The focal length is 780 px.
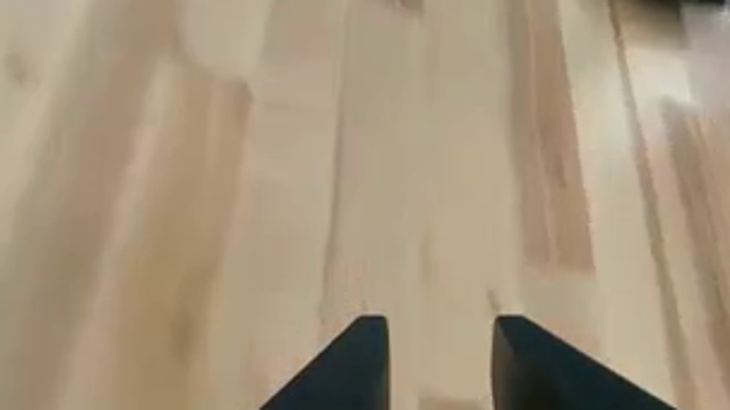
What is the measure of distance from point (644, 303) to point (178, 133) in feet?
0.768

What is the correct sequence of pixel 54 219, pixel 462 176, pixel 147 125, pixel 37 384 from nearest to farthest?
pixel 37 384 < pixel 54 219 < pixel 147 125 < pixel 462 176

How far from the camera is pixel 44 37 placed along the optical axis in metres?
0.359

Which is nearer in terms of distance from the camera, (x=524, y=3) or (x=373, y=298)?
(x=373, y=298)

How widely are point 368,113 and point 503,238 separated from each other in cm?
9.1

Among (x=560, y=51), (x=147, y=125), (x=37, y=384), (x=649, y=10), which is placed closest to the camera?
(x=37, y=384)

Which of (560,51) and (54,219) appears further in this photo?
(560,51)

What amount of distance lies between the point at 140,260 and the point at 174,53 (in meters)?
0.115

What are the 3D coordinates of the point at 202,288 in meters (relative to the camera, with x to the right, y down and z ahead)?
(-0.065, 0.034, 0.311)

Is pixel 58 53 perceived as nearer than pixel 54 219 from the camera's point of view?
No

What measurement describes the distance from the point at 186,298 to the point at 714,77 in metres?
0.372

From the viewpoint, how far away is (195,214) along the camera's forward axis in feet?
1.080

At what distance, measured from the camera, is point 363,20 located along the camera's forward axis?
0.429 m

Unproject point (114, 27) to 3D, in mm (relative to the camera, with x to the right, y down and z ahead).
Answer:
(-120, -85, 374)

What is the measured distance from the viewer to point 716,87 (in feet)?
1.612

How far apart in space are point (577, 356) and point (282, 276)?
0.241m

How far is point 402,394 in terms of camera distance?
12.21 inches

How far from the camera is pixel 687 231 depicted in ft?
1.350

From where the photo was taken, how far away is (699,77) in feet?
1.617

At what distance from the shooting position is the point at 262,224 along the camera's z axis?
336 millimetres

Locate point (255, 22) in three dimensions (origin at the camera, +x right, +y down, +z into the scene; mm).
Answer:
(-56, -94, 404)

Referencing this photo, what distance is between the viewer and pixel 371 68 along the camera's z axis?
0.409 meters
